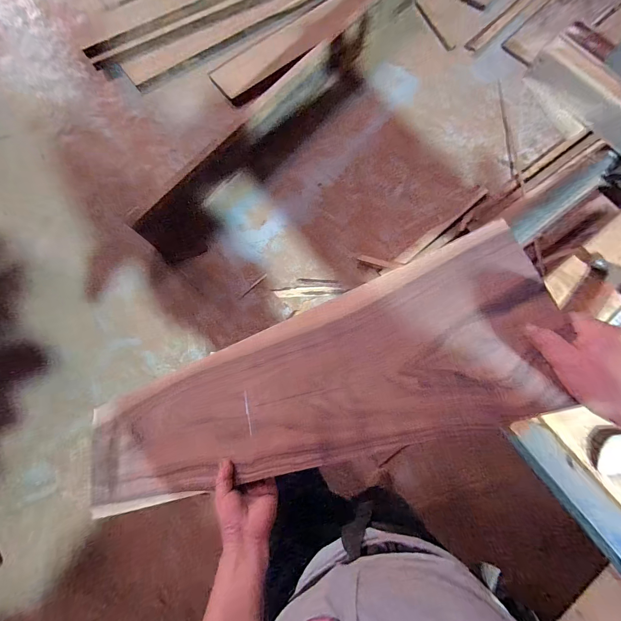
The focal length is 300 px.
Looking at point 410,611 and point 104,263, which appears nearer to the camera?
point 410,611

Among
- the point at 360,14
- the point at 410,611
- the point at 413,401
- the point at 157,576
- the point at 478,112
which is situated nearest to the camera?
the point at 410,611

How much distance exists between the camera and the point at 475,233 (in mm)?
379

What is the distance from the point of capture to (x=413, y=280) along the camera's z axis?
0.41 meters

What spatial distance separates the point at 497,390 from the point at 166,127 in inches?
75.69

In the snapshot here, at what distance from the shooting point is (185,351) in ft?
4.29

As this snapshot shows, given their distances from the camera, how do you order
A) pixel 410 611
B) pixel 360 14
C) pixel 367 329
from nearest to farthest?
pixel 410 611 → pixel 367 329 → pixel 360 14

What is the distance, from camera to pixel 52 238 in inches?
59.05

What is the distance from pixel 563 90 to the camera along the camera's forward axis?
0.62m

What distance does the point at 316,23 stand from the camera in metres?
1.68

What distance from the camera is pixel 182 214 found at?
54.84 inches

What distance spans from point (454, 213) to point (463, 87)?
0.88m

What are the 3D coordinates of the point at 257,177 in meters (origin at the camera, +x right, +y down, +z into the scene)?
(-0.272, -0.684, 1.527)

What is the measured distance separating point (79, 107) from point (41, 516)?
2.01 metres

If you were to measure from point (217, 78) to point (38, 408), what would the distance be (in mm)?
1836

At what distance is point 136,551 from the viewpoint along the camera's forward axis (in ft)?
3.86

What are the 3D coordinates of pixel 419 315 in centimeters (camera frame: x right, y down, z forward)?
(14.7, 0.7, 39.9)

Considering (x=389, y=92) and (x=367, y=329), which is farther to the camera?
(x=389, y=92)

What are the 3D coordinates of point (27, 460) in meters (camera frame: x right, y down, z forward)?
(-1.130, 0.600, 1.189)

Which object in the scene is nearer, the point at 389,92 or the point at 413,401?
the point at 413,401

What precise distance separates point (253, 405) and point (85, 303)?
1256mm

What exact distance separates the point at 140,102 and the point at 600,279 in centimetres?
214.5

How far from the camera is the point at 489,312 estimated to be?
1.158ft
